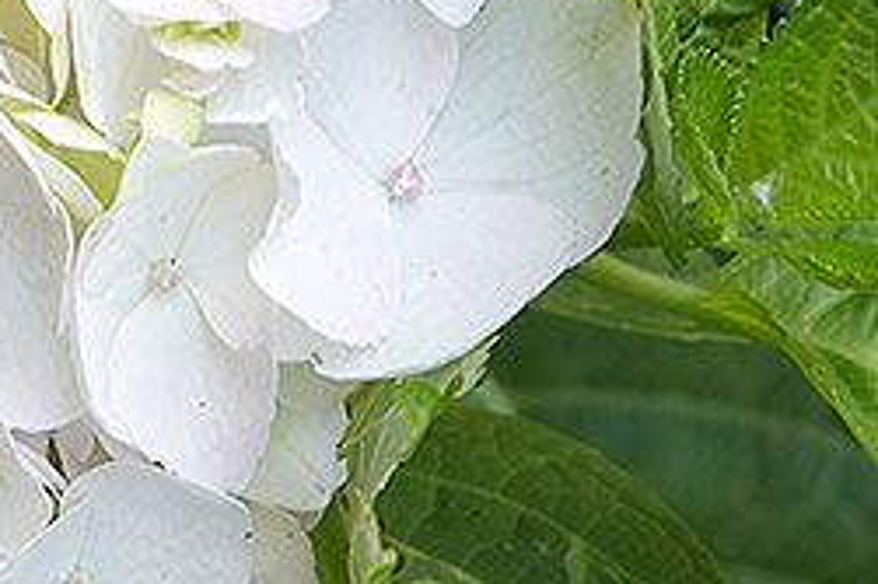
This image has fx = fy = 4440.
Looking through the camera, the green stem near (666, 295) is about 0.479 meters away.
